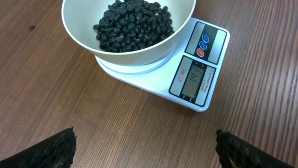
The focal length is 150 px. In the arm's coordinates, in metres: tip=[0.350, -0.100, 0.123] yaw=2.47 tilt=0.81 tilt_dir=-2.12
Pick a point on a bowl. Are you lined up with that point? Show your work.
Bowl: pixel (79, 32)
Spot straight below the gripper: (160, 138)
Error right in the image ≈ -0.101 m
Error up in the image ≈ 0.134 m
Image right, in the arm's axes = (cos(yaw), sin(yaw)) = (cos(2.47), sin(2.47)) = (-0.783, 0.622)
Image up, in the arm's axes = (-sin(yaw), cos(yaw)) = (-0.622, -0.783)
Move = error right * image right + error up * image up = -0.101 * (-0.783, 0.622) + 0.134 * (-0.622, -0.783) = (-0.004, -0.168) m
Target = tip + move = (0.350, -0.100) + (-0.004, -0.168) = (0.346, -0.268) m
Distance to move = sqrt((-0.004)^2 + (-0.168)^2) = 0.168 m
Lined up (within 0.02 m)? 0.168 >= 0.02, so no
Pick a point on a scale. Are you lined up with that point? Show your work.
Scale: pixel (200, 70)
Spot straight below the gripper: (160, 138)
Error right in the image ≈ 0.065 m
Error up in the image ≈ 0.100 m
Image right, in the arm's axes = (cos(yaw), sin(yaw)) = (cos(2.47), sin(2.47)) = (-0.783, 0.622)
Image up, in the arm's axes = (-sin(yaw), cos(yaw)) = (-0.622, -0.783)
Move = error right * image right + error up * image up = 0.065 * (-0.783, 0.622) + 0.100 * (-0.622, -0.783) = (-0.113, -0.038) m
Target = tip + move = (0.350, -0.100) + (-0.113, -0.038) = (0.237, -0.138) m
Distance to move = sqrt((-0.113)^2 + (-0.038)^2) = 0.119 m
Lined up (within 0.02 m)? 0.119 >= 0.02, so no
